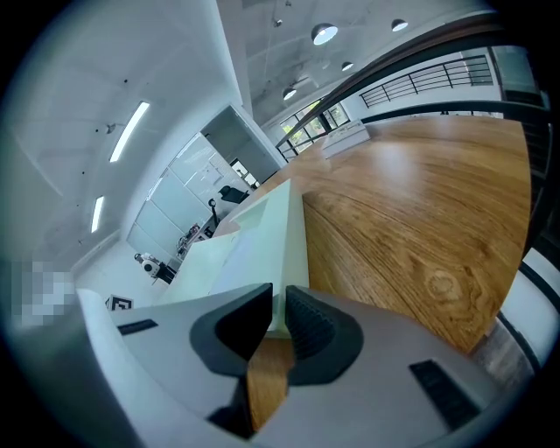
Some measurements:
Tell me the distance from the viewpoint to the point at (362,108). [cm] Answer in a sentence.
The point at (362,108) sits 507.6 cm from the camera.

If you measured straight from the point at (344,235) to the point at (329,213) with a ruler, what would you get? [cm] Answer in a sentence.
The distance of the point at (344,235) from the point at (329,213) is about 6.6 cm.

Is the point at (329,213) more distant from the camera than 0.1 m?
Yes.

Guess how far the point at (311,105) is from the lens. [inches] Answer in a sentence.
The point at (311,105) sits 197.1 in from the camera.

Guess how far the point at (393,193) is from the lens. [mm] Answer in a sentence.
Looking through the camera, the point at (393,193) is about 156 mm away.

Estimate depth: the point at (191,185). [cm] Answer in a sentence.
From the viewpoint of this photo, the point at (191,185) is 272.5 cm away.

